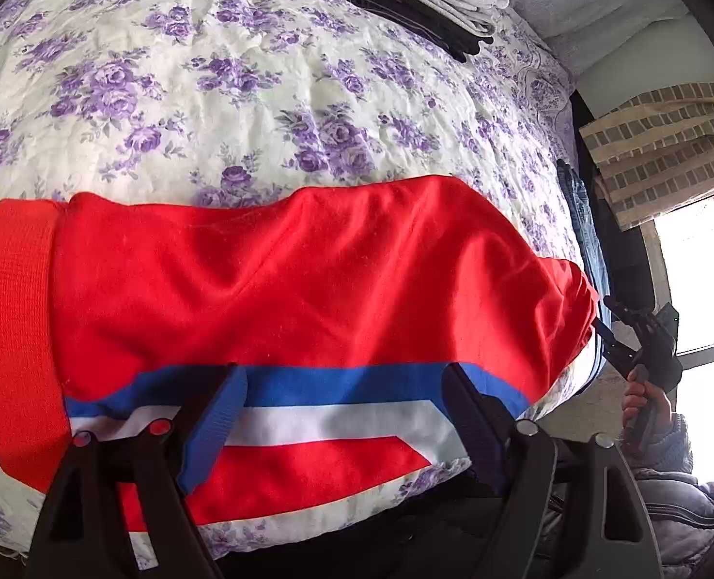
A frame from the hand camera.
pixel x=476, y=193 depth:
20 cm
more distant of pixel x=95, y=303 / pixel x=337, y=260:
pixel x=337, y=260
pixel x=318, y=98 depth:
18 cm
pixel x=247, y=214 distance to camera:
13 cm
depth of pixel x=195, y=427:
7 cm
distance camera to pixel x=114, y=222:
9 cm
